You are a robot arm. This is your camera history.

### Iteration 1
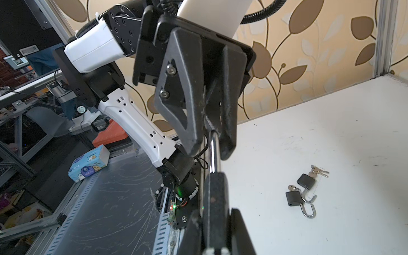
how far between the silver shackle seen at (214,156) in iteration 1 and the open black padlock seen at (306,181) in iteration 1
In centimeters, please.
43.9 cm
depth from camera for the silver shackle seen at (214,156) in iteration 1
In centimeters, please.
10.1 cm

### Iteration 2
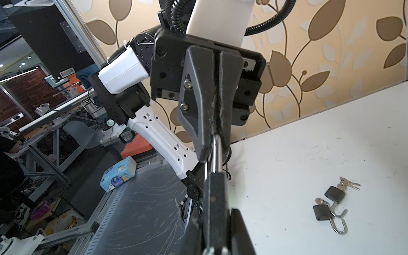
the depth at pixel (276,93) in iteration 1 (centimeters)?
75.0 cm
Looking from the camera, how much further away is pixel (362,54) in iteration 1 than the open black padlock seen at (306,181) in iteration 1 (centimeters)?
20.6 cm
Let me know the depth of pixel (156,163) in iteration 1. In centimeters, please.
47.2 cm
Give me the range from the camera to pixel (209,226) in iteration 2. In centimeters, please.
8.0 cm
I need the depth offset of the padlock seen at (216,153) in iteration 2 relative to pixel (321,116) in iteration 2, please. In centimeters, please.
-54.9 cm
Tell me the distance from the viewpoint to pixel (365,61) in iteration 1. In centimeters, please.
67.3 cm
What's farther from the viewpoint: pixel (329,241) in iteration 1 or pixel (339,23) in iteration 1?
pixel (339,23) in iteration 1
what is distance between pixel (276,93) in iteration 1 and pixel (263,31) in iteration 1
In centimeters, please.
24.0 cm
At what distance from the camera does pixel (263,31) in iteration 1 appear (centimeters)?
62.4 cm
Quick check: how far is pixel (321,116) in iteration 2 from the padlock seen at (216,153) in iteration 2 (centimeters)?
69.2 cm
